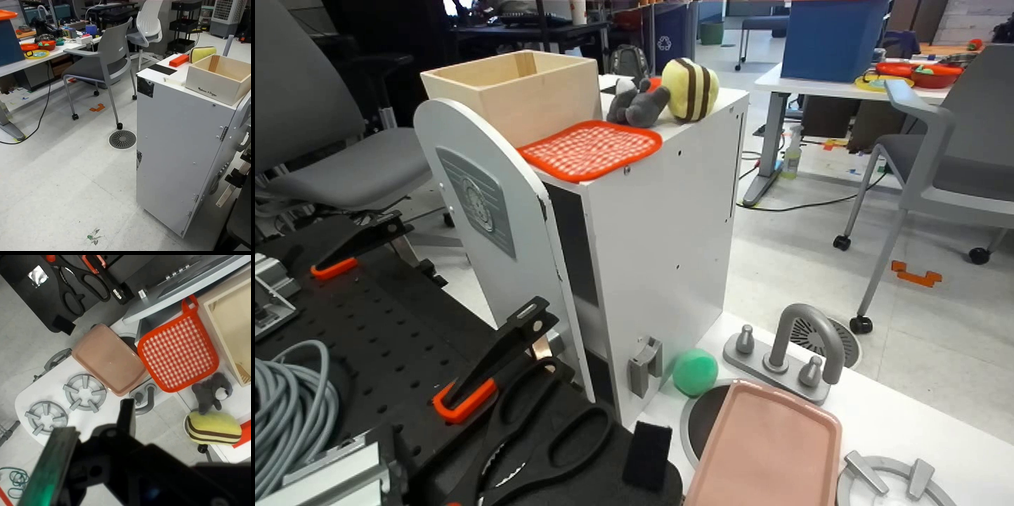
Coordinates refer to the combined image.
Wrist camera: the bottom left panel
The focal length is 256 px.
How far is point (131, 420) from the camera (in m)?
0.130
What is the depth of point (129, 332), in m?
0.767
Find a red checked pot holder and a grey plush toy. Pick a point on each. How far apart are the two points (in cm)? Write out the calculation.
Red checked pot holder: pixel (178, 354), depth ≈ 39.7 cm
Grey plush toy: pixel (210, 392), depth ≈ 39.9 cm
Offset in the image plane ≈ 7.7 cm
Depth offset = 39.9 - 39.7 = 0.2 cm
Straight-line distance = sqrt(offset in the image plane^2 + depth offset^2) = sqrt(7.7^2 + 0.2^2) = 7.7 cm
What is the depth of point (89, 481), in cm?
11.4
